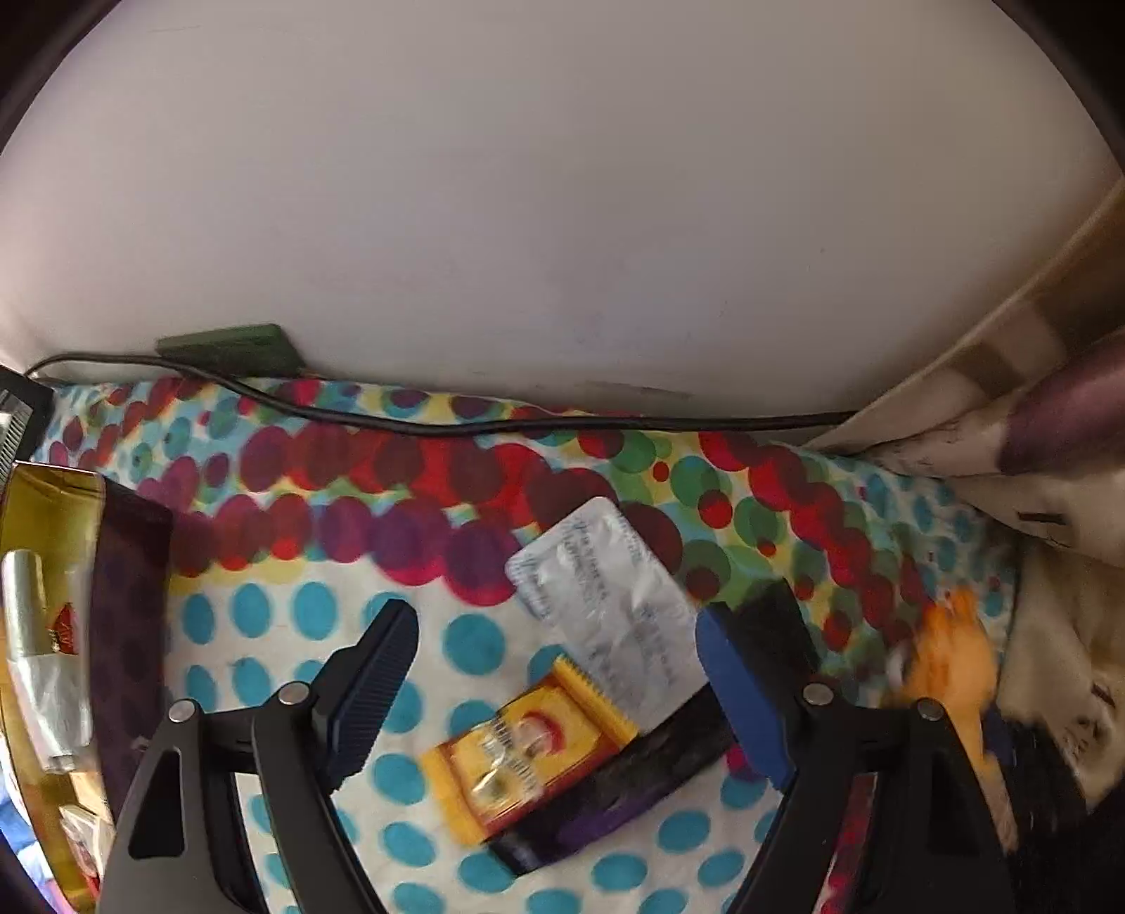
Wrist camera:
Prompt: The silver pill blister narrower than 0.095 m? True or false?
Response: true

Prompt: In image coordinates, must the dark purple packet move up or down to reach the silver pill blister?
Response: up

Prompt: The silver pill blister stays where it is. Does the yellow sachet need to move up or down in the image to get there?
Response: up

